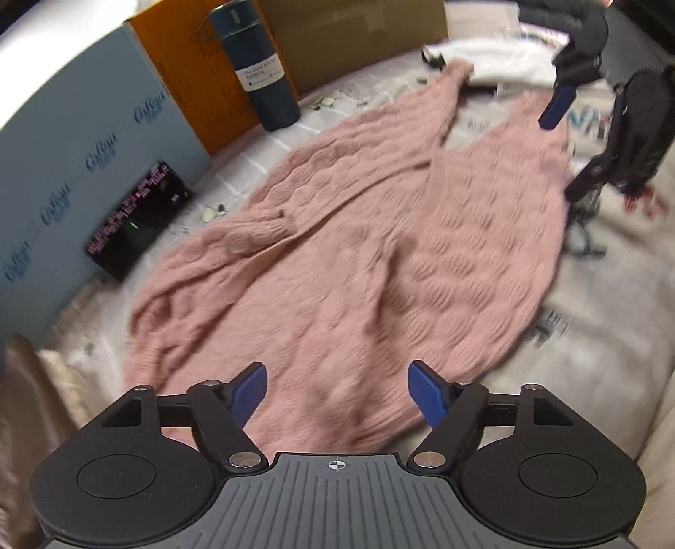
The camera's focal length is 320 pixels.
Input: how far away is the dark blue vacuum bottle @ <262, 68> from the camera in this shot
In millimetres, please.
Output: around 352 mm
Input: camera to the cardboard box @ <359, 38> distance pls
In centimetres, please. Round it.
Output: around 47 cm
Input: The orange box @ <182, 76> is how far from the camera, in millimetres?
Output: around 356 mm
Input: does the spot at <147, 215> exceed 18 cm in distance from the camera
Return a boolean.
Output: true
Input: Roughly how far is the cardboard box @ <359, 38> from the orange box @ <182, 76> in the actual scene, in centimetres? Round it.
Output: around 34 cm
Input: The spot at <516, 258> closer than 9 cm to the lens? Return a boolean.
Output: false
